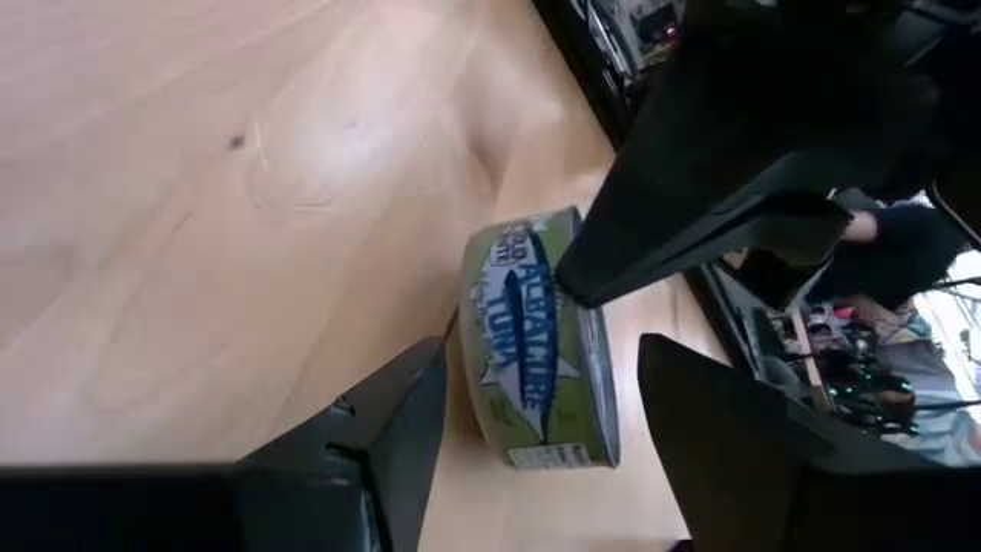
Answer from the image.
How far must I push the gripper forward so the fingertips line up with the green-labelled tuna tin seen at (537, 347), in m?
About 0.015 metres
